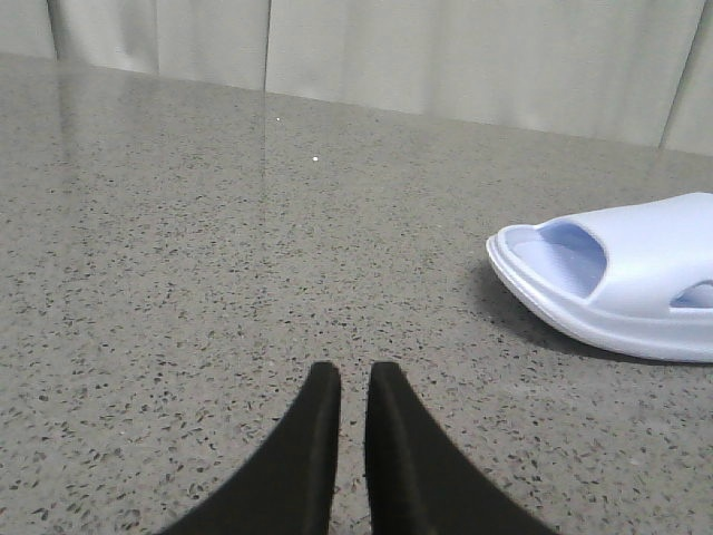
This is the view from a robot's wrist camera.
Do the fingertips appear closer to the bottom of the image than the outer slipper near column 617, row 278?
yes

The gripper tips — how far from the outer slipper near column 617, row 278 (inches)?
7.0 in

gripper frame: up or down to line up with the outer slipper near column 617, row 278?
down

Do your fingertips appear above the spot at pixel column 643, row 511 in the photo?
yes

